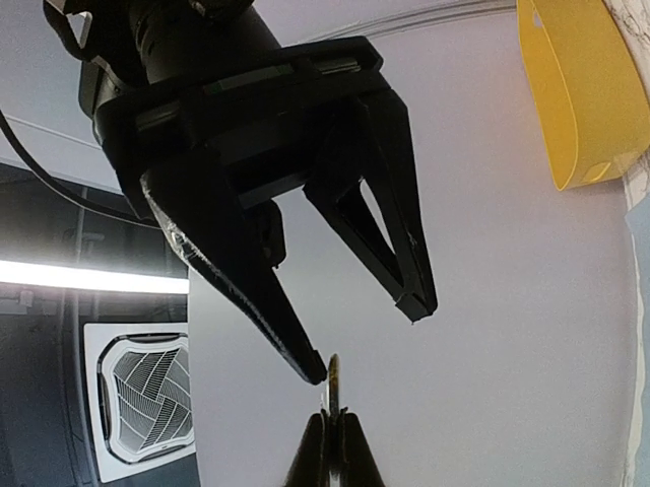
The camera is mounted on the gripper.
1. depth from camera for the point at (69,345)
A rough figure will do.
Around 197 centimetres.
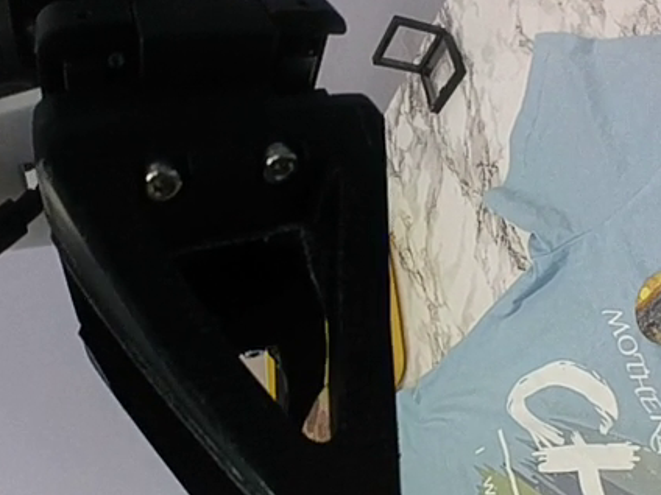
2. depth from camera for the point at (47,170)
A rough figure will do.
Around 8 centimetres.
